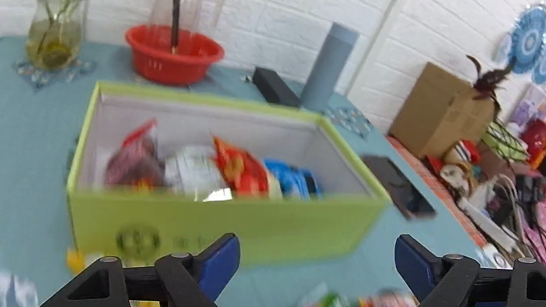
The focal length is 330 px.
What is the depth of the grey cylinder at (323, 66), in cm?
67.2
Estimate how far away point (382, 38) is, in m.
0.805
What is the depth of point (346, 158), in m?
0.378
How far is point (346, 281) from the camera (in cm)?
33.4
